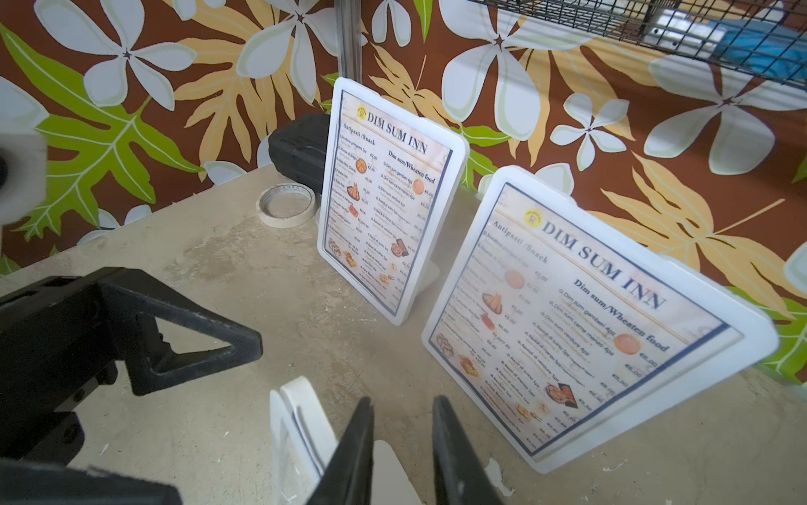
Prompt: To aim at the menu @ (x=391, y=163), where should the TCP go, across and up or down in mm?
Response: Jog 13mm left and 35mm up.

Prompt: How much farther forward along the approach axis is the menu @ (x=391, y=163) than the fingertips in mm?
Response: Approximately 226mm.

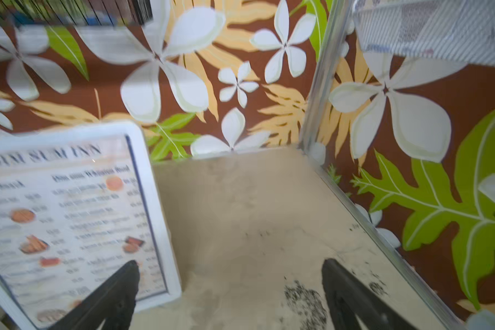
Prompt: How much farther forward along the approach axis is the menu than the fingertips in mm?
Response: Approximately 68mm.

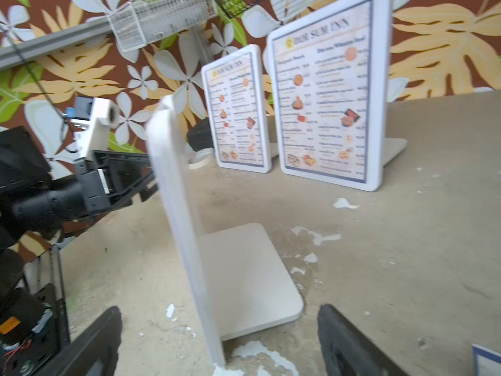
Prompt: How much farther forward along the approach axis is the menu @ (x=322, y=53) than the fingertips in mm?
Response: Approximately 272mm.

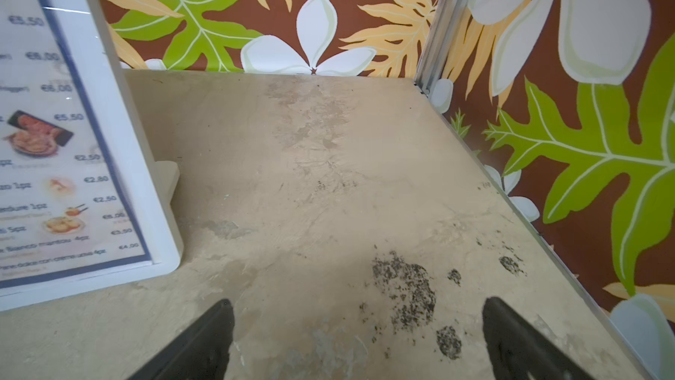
Prompt: How much farther forward along the approach axis is the menu than the fingertips in mm?
Response: Approximately 49mm.

